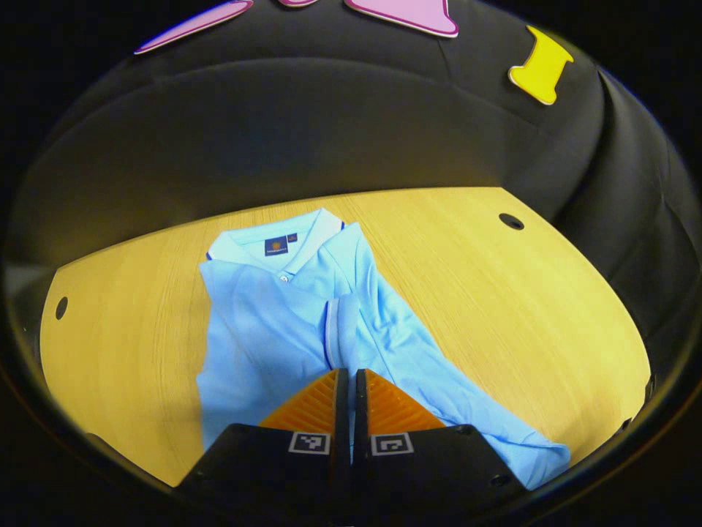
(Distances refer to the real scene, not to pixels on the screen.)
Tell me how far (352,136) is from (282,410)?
29.2 cm

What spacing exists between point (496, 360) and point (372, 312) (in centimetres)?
12.0

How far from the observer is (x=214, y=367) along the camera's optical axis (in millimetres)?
140

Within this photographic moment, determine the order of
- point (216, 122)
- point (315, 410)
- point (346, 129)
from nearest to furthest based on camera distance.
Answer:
point (315, 410), point (216, 122), point (346, 129)

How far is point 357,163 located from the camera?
0.925 ft

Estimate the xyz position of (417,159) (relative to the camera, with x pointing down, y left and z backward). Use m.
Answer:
(-0.168, -0.094, -0.294)

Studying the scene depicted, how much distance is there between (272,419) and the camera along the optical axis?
2.97 inches

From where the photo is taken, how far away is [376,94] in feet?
0.620

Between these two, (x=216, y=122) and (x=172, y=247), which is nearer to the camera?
(x=216, y=122)

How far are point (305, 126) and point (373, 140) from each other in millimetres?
90

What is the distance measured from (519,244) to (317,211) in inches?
11.04

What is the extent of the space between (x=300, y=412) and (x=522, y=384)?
18.2 centimetres

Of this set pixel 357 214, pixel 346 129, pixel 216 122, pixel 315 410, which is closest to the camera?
pixel 315 410

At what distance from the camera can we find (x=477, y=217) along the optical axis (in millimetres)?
303

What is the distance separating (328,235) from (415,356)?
156 millimetres

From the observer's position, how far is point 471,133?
0.256 m

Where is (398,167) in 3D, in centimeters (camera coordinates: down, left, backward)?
(-15.7, -6.7, -30.5)

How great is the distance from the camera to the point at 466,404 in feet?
0.399

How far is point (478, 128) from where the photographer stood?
0.813 ft

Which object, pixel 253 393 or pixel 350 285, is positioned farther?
pixel 350 285

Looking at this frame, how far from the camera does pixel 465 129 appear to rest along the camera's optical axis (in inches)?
9.74

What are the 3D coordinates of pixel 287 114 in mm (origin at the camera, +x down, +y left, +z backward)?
(-172, 65, -186)

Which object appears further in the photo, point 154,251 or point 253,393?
point 154,251
